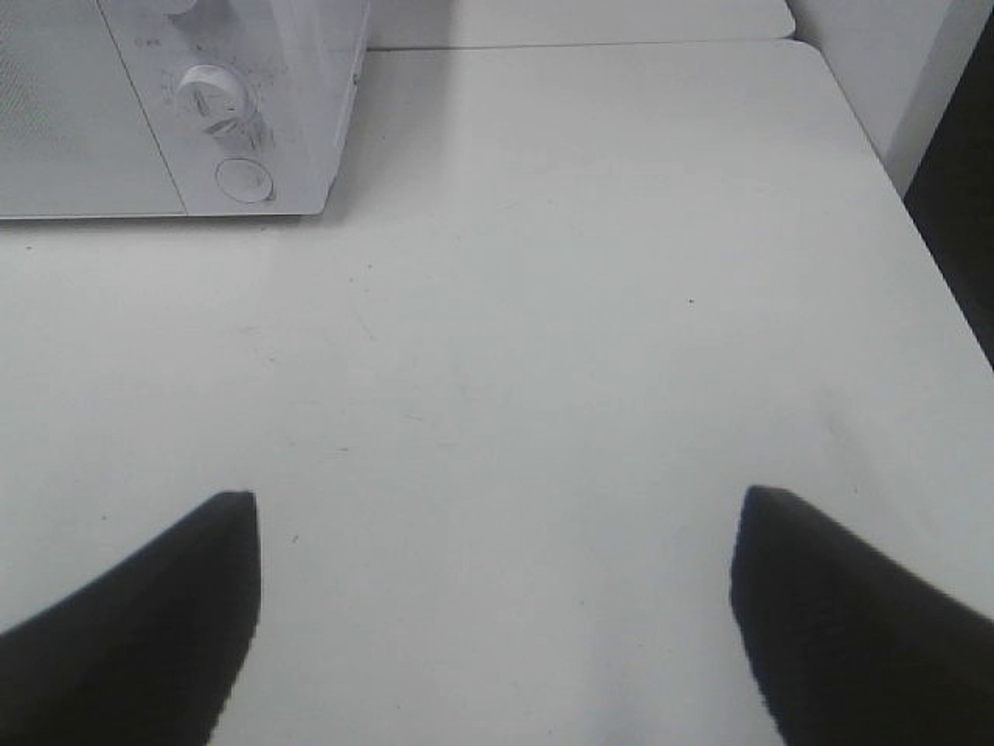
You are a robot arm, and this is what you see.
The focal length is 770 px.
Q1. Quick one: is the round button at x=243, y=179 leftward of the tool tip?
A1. yes

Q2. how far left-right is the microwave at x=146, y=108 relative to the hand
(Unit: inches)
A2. With respect to the gripper tips, the lateral displacement of the microwave at x=146, y=108 is 8 in left.

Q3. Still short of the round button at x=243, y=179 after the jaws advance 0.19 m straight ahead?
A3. yes

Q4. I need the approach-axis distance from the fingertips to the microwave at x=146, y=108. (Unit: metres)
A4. The axial distance from the jaws to the microwave at x=146, y=108 is 0.38 m.

